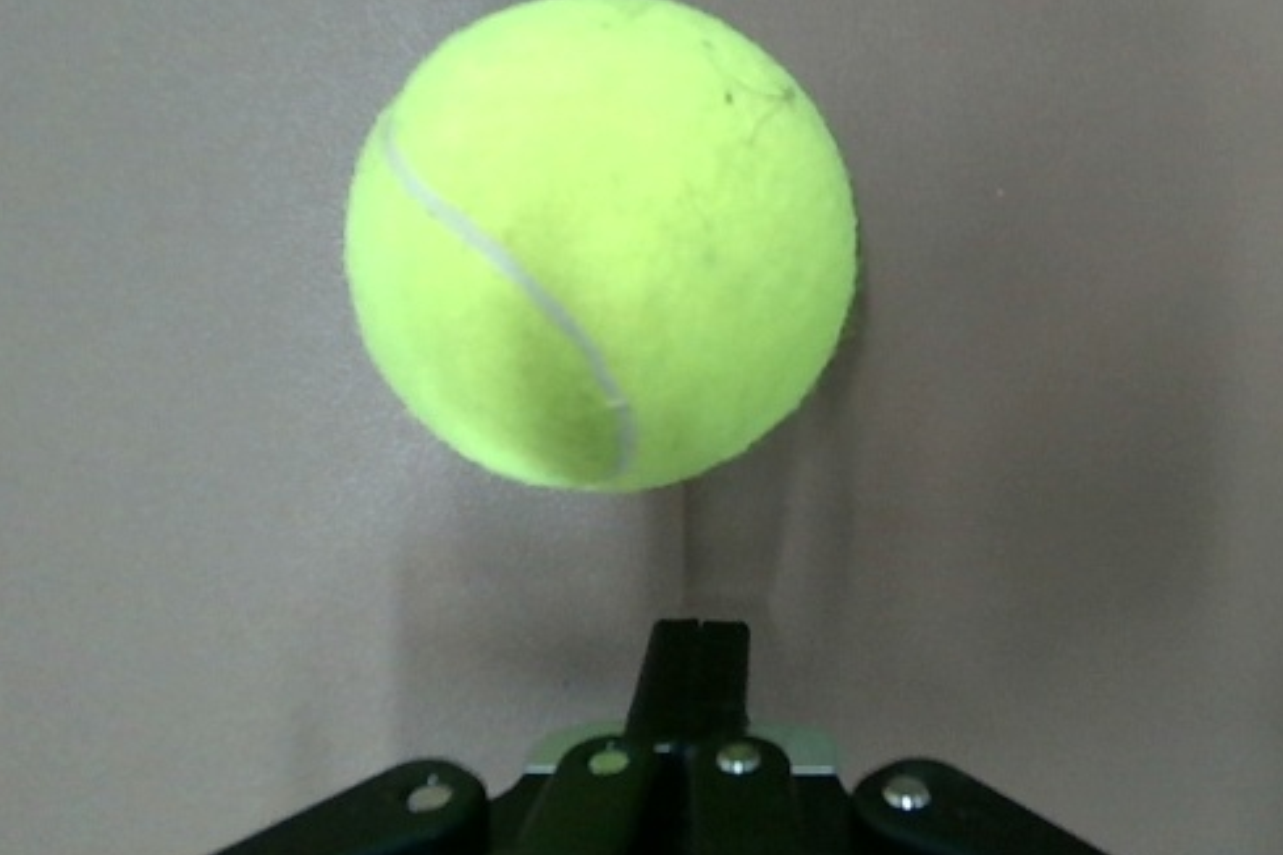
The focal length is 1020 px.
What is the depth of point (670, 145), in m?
0.118
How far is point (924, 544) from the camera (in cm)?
16.8
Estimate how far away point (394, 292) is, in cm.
11.7
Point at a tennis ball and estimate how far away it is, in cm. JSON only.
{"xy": [604, 229], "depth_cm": 11.3}
